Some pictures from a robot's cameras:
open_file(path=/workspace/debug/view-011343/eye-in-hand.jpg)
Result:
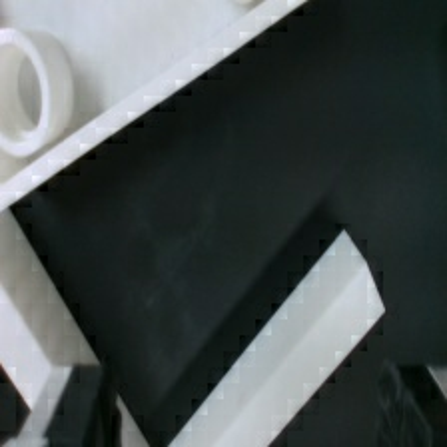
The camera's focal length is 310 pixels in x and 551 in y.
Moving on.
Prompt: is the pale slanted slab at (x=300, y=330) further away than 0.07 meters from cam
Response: yep

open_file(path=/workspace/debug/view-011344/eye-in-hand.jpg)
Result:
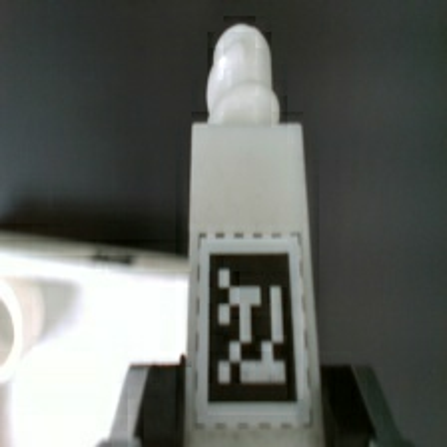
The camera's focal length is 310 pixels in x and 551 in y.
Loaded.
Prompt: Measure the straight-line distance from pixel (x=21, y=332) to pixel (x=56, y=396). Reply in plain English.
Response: About 0.041 meters, straight-line.

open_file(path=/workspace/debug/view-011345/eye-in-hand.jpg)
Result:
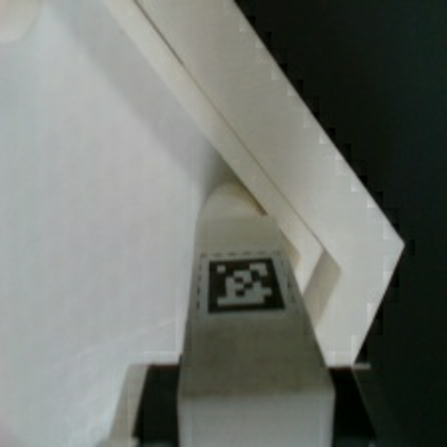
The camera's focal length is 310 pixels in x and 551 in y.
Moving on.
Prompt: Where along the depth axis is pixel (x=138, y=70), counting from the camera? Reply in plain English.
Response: Pixel (x=138, y=70) sits about 0.138 meters away.

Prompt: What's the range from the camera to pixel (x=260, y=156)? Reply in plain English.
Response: Roughly 0.122 meters.

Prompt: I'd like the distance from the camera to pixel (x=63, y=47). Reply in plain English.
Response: About 0.134 meters.

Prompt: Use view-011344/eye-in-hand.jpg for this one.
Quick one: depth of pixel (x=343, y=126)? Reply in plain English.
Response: I'd estimate 0.208 meters.

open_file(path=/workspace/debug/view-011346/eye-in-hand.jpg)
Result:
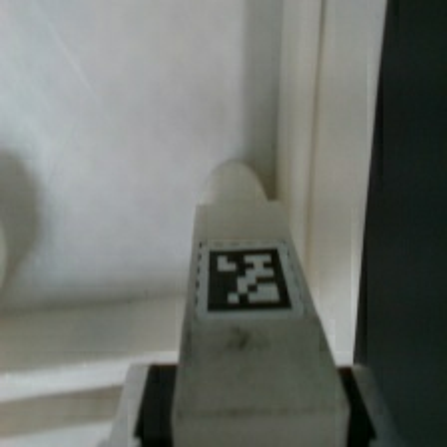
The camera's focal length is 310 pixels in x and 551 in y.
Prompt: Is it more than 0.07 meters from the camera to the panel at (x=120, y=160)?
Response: yep

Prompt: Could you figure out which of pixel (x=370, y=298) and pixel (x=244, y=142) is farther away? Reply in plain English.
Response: The farther one is pixel (x=370, y=298).

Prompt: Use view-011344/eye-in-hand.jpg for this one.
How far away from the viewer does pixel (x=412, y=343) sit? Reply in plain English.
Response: Looks like 0.218 meters.

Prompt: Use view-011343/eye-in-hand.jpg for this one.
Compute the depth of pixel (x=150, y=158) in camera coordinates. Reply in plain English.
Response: It's 0.182 meters away.

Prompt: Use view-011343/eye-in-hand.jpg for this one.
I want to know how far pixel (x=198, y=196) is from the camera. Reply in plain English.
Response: Estimated at 0.187 meters.

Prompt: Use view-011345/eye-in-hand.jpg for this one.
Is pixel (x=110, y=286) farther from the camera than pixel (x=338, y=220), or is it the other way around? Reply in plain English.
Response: pixel (x=110, y=286)

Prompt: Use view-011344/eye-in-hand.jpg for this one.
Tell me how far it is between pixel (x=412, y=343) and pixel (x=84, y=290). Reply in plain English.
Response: That's roughly 0.217 meters.

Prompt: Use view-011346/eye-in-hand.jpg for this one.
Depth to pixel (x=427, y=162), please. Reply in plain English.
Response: I'd say 0.150 meters.

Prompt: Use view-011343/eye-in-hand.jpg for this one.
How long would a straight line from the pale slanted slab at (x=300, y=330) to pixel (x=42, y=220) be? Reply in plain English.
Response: Close to 0.152 meters.

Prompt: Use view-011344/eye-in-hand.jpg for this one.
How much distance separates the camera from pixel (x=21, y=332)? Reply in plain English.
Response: Roughly 0.164 meters.

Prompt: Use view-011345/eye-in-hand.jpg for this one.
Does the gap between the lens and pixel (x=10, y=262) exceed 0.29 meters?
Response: nope

